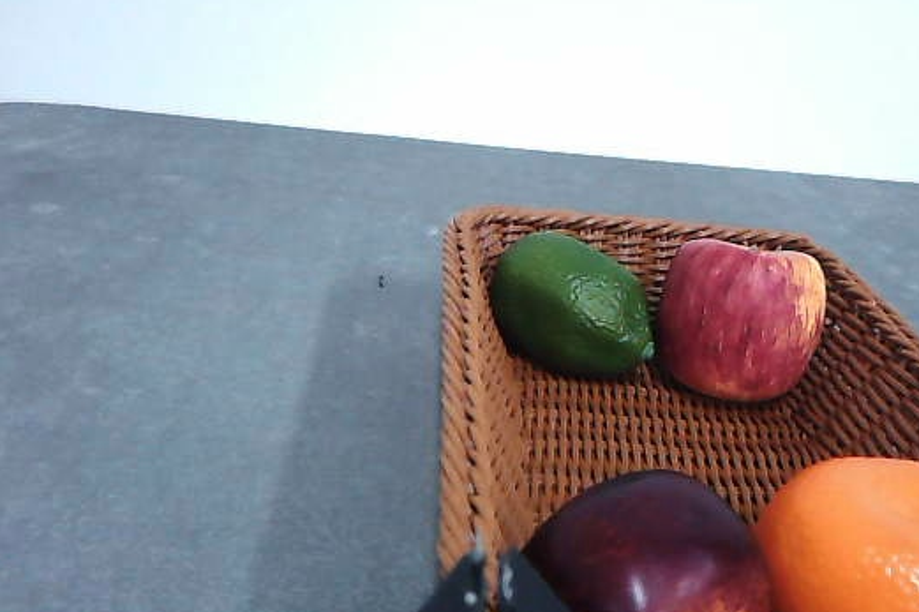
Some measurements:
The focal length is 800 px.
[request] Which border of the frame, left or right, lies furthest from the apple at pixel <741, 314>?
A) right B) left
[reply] B) left
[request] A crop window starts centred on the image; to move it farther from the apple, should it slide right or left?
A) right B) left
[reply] B) left
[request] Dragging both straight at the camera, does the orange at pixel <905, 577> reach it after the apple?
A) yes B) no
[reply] B) no
